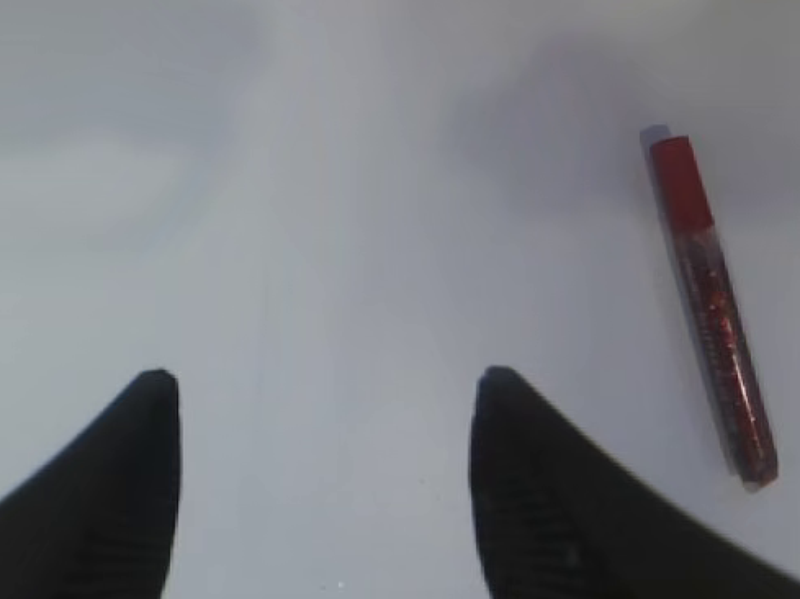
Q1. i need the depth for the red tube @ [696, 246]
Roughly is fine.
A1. 28 centimeters from the camera.

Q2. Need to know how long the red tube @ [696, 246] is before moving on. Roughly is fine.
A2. close to 13 centimeters

